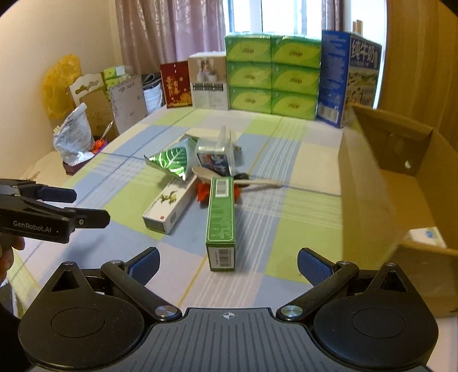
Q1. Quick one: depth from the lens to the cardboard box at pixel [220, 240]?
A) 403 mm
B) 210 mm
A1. B) 210 mm

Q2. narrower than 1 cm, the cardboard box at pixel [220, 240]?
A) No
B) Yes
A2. A) No

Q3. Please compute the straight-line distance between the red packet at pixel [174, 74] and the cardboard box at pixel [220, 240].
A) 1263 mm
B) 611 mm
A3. B) 611 mm

